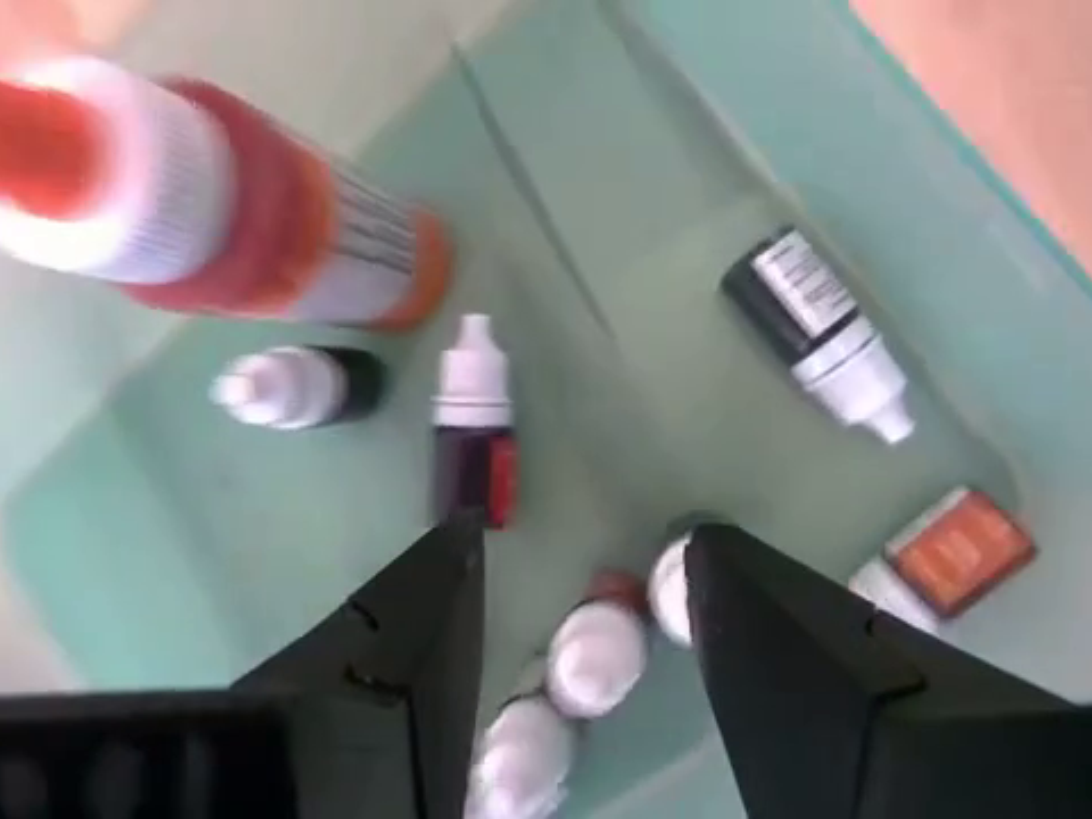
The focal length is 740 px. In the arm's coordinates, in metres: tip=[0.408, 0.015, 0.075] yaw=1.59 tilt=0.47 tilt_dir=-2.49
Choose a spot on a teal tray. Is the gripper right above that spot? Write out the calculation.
Teal tray: pixel (1070, 390)
Spot straight below the gripper: (651, 505)
Offset right in the image ≈ 0.086 m
Offset up in the image ≈ 0.025 m
Image right, in the arm's axes = (cos(yaw), sin(yaw)) = (cos(1.59), sin(1.59)) = (-0.019, 1.000)
Image up, in the arm's axes = (-sin(yaw), cos(yaw)) = (-1.000, -0.019)
Move = offset right × image right + offset up × image up = 0.086 × (-0.019, 1.000) + 0.025 × (-1.000, -0.019) = (-0.027, 0.086) m
New position = tip + move = (0.408, 0.015) + (-0.027, 0.086) = (0.381, 0.101) m
Length of the move = √((-0.027)² + 0.086²) = 0.090 m
Lined up (within 0.02 m)? 0.090 ≥ 0.02, so no
